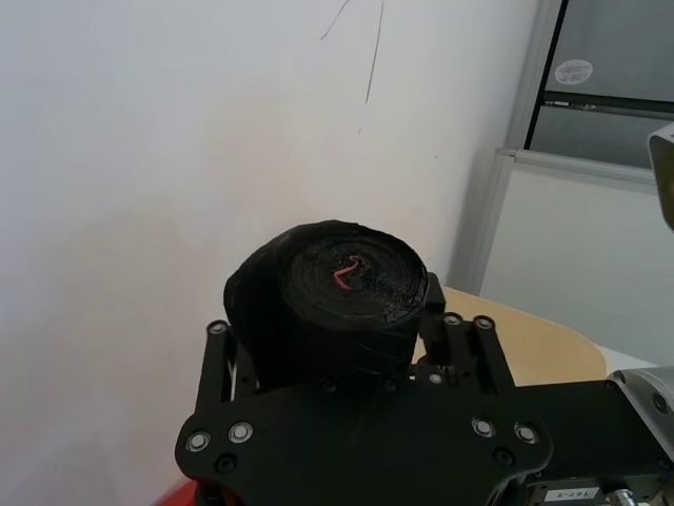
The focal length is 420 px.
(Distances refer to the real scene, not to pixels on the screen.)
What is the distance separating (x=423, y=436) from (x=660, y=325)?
1.035 meters

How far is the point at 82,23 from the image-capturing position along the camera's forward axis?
0.180 meters

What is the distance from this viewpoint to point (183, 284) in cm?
28.1

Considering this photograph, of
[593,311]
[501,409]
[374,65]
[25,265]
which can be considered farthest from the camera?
[593,311]

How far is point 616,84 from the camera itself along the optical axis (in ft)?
3.295

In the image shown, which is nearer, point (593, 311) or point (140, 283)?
point (140, 283)

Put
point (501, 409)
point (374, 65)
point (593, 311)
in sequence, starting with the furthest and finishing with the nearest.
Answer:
point (593, 311) > point (374, 65) > point (501, 409)

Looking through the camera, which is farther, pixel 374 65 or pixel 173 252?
pixel 374 65

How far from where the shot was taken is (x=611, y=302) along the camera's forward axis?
912mm

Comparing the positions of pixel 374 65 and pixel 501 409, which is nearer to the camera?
pixel 501 409

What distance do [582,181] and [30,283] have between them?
966mm

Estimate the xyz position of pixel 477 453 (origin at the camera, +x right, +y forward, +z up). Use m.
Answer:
(0.036, 0.104, -0.050)

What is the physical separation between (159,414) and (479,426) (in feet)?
0.868

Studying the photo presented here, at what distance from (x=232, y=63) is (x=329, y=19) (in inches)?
4.17

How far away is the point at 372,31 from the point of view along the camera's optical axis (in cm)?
37.0

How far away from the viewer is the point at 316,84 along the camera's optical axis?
33.0 cm

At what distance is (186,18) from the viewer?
0.720 ft

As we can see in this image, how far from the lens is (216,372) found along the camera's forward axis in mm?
142

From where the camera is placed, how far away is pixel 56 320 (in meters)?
0.214

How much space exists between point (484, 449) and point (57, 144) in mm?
210

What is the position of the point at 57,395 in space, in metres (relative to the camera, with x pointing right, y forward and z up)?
(-0.155, 0.228, -0.078)

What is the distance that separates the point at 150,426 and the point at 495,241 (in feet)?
2.831

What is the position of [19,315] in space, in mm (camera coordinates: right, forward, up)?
(-153, 198, -29)
